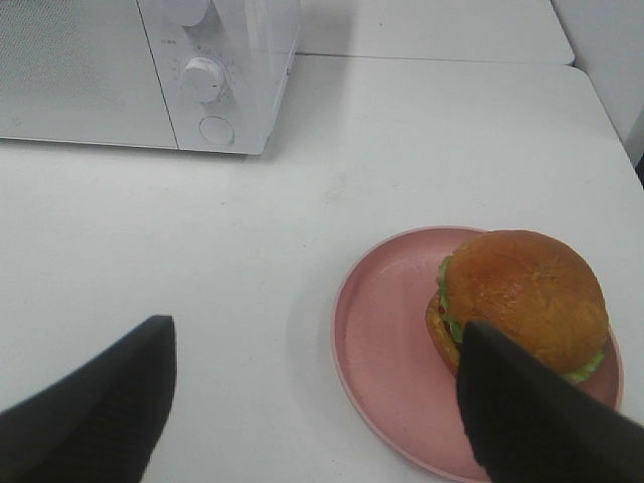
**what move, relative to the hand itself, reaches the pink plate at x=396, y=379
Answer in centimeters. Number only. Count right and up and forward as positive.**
[+5.9, -16.7, +20.1]

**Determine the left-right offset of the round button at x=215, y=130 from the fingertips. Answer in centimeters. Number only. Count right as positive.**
-9.9

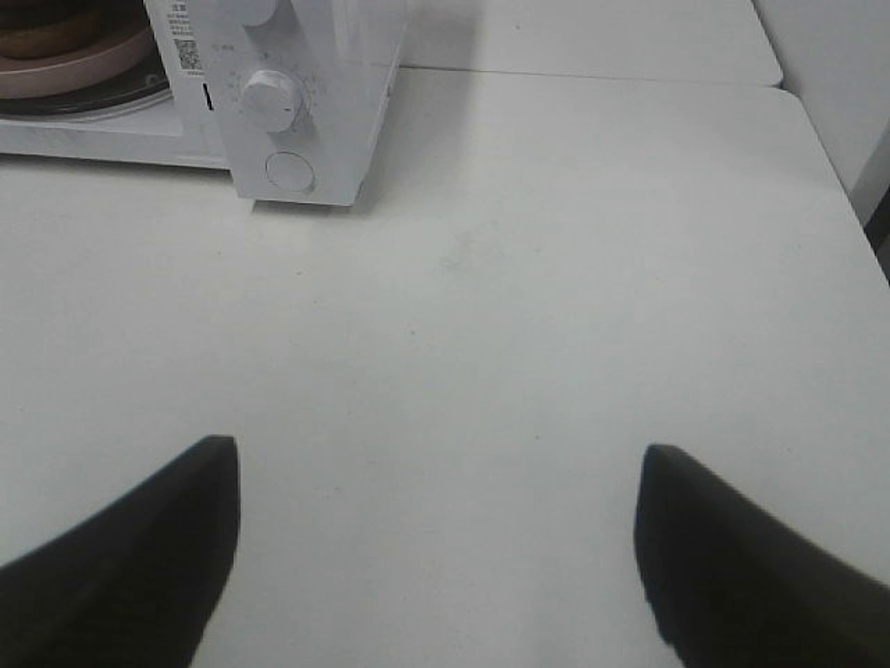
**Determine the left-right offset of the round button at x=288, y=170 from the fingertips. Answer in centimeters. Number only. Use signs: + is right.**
-10.6

